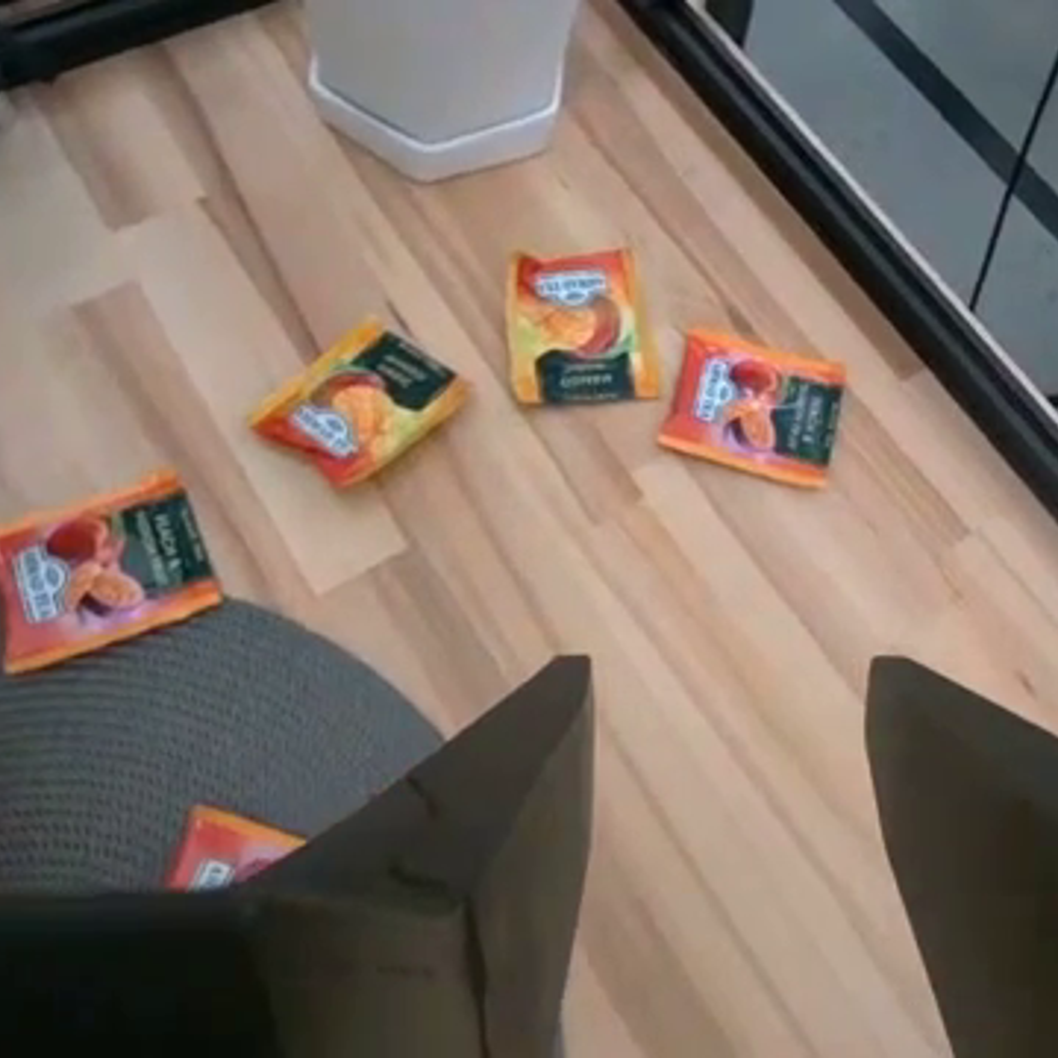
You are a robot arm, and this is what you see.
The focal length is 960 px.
Input: Could you tell me whether the orange-red square sachet located at (753, 421) would fit into a gap 46 millimeters wide?
Options: No | Yes
Output: No
Input: For this image, determine the depth of the orange-red square sachet located at (753, 421).
Options: 245 millimeters | 747 millimeters | 428 millimeters
Output: 428 millimeters
